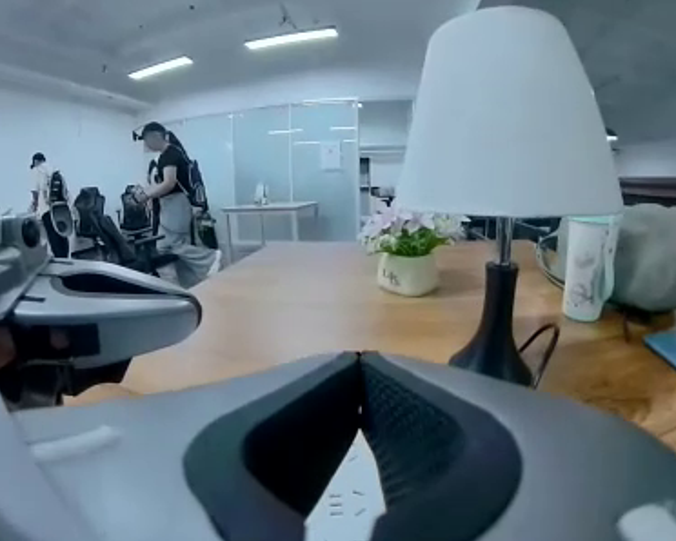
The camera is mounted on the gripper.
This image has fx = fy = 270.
What's the depth to point 295,316? (in inches) Reply in plain English.
I'd say 18.8 inches.
What's the depth to point 437,302? (in inches) Reply in plain English.
I'd say 19.5 inches.
What's the depth to point 335,73? (in inches) Reply in plain English.
I'd say 142.5 inches.
What's the depth to point 471,289? (in inches) Reply in plain English.
I'd say 20.9 inches.
What's the depth to point 215,124? (in inches) Reply in plain English.
I'd say 159.9 inches.
What's the depth to point 218,342? (in inches) Reply in plain English.
I'd say 15.9 inches.
depth of point 109,140
(in inches) Reply in plain English.
It's roughly 152.3 inches from the lens.
Please give distance of point 437,302 from point 215,124. (in inches) Reply in plain English.
Close to 193.7 inches.
